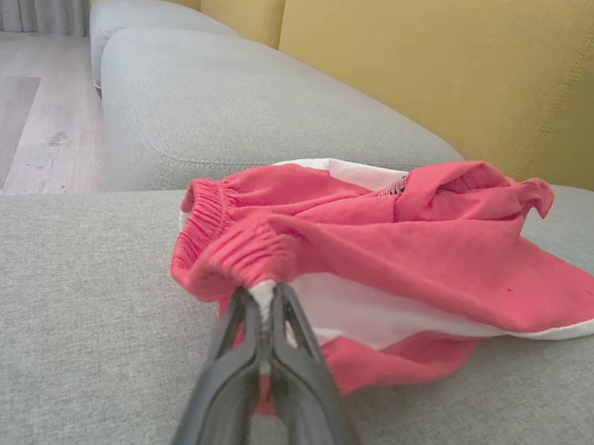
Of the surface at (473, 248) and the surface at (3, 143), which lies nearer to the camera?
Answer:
The surface at (473, 248), it seems.
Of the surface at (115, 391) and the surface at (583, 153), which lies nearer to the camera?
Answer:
The surface at (115, 391), it seems.
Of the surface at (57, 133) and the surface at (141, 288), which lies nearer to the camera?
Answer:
The surface at (141, 288), it seems.
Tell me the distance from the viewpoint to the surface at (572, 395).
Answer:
I'd estimate 20.3 centimeters.
